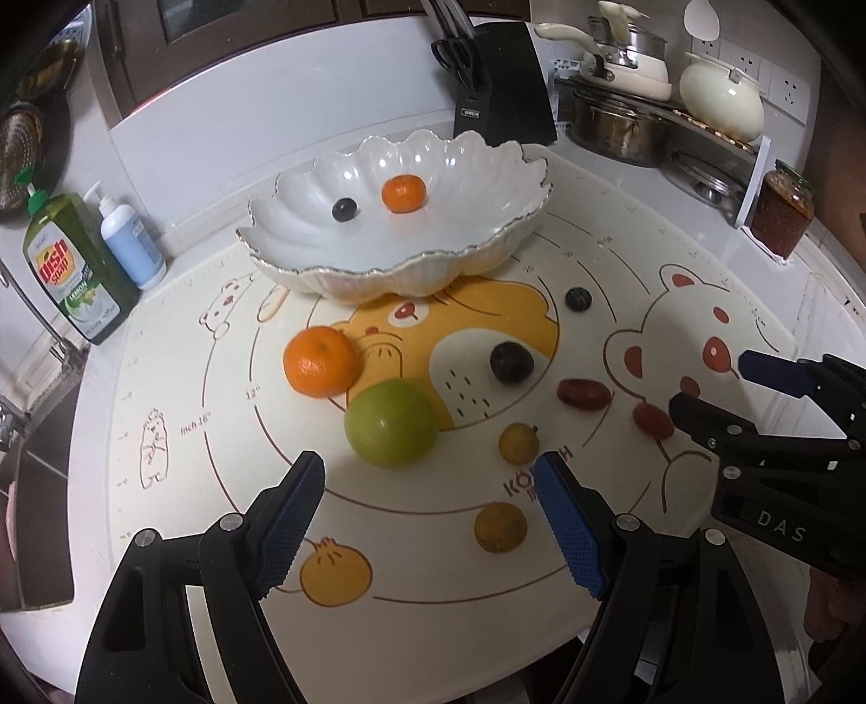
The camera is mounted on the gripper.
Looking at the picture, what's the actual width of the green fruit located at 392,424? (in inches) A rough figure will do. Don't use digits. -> two inches
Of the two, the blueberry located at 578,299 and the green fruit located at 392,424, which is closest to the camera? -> the green fruit
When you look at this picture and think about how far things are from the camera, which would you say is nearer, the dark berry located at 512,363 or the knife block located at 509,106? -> the dark berry
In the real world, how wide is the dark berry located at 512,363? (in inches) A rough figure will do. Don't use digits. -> one inch
